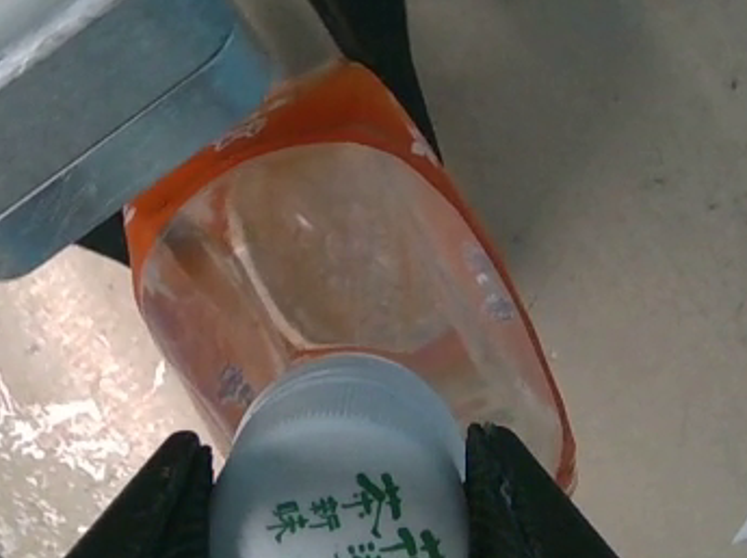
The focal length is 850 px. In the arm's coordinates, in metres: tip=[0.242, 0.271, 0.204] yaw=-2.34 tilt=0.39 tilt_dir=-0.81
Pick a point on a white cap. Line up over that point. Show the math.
White cap: at (334, 533)
Where the gripper would land: (342, 474)
Error right in the image ≈ -0.002 m
Error up in the image ≈ -0.006 m
Image right, in the arm's axes = (cos(yaw), sin(yaw)) = (cos(-2.34), sin(-2.34)) = (-0.696, -0.718)
Image up, in the arm's axes = (-sin(yaw), cos(yaw)) = (0.718, -0.696)
Move = error right × image right + error up × image up = -0.002 × (-0.696, -0.718) + (-0.006) × (0.718, -0.696) = (-0.003, 0.006) m
Target = tip + move = (0.242, 0.271) + (-0.003, 0.006) = (0.239, 0.277) m
Length of the move = √((-0.003)² + 0.006²) = 0.007 m
Already lined up (within 0.02 m)? 0.007 < 0.02, so yes
